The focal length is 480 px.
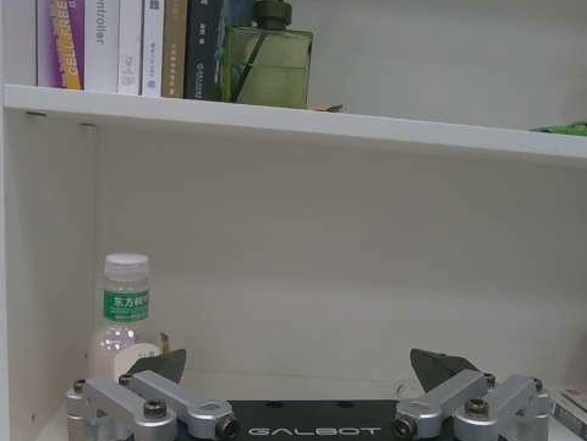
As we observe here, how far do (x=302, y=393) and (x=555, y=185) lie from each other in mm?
454

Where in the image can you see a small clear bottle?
(124,321)

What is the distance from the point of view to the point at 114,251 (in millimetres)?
645

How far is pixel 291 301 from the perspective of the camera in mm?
676

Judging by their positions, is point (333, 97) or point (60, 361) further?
point (333, 97)

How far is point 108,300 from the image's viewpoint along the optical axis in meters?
0.428

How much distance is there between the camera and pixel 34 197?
451 mm

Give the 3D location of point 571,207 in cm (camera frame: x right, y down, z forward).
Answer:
(39.0, -1.7, 69.0)

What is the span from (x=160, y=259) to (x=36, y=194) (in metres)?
0.226

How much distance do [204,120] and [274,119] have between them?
0.188 ft

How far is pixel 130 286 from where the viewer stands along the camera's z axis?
0.432 meters

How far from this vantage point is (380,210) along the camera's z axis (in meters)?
0.670

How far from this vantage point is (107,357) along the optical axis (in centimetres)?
42.7

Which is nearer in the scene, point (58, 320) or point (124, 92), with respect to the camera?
point (124, 92)

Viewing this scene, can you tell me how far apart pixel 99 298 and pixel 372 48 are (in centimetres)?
49.4

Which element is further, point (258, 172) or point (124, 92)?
point (258, 172)

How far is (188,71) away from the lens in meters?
0.444

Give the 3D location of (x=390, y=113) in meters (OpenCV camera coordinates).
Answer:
(0.128, -0.141, 0.653)
